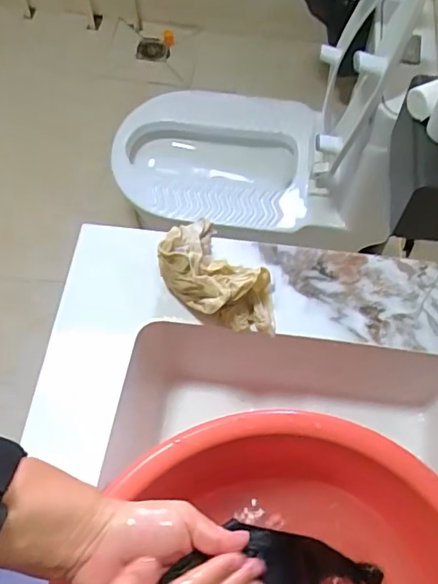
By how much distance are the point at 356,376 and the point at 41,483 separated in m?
0.303

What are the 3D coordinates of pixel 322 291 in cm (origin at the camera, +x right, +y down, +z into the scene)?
(10.0, 0.0, 49.0)

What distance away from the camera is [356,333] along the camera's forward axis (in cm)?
46.8

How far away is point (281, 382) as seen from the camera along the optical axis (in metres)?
0.531

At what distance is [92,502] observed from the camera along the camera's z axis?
13.40 inches

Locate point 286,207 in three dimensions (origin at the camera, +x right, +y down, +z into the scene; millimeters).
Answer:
(165, -201, 1249)

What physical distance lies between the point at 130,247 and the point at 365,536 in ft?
1.221

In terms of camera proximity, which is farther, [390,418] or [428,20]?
[428,20]

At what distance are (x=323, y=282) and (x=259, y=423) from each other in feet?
0.506

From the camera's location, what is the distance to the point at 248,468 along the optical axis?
447mm

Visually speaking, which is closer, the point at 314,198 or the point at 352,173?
the point at 352,173

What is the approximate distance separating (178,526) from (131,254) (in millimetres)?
308

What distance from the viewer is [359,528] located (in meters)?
0.454

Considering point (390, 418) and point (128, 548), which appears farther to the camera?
point (390, 418)

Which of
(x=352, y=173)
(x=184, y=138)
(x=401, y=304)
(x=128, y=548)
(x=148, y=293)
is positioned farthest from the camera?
(x=184, y=138)

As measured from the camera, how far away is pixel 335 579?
439 millimetres

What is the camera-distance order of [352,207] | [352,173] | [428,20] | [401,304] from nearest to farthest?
[401,304] → [428,20] → [352,173] → [352,207]

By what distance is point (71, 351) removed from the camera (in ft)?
2.228

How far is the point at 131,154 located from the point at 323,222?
0.495 m

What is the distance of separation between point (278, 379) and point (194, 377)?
8.9 centimetres

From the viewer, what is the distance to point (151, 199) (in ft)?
4.440

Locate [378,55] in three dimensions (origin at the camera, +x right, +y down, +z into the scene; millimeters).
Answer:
(271, -398, 884)

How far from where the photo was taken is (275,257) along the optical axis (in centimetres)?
50.4
